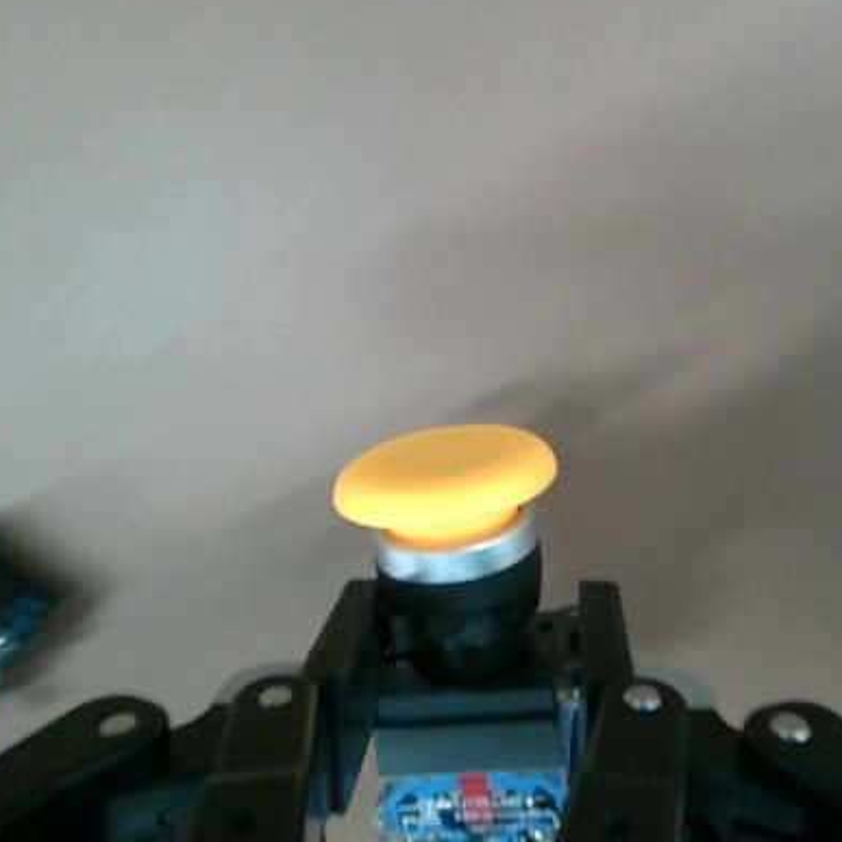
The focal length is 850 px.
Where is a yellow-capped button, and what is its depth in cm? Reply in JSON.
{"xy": [440, 488], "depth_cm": 13.2}
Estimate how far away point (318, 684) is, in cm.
12.2
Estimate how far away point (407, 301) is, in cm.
21.1
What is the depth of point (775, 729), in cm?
10.7
